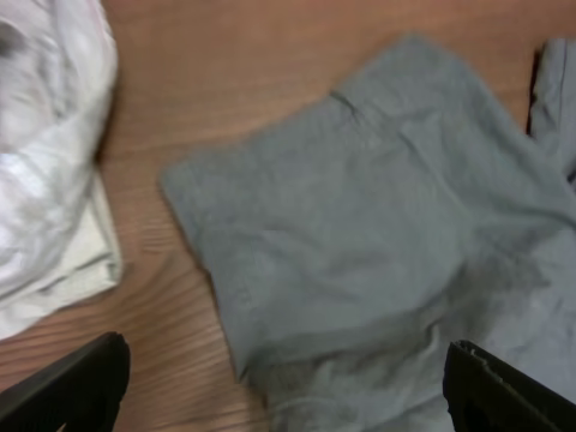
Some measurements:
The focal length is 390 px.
Q1. Does the end effector need a leftward or rightward shift to align with the cream garment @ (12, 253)?
A1. left

Q2. How far forward of the tool tip is the cream garment, along the tool axis?
A2. 12.2 centimeters

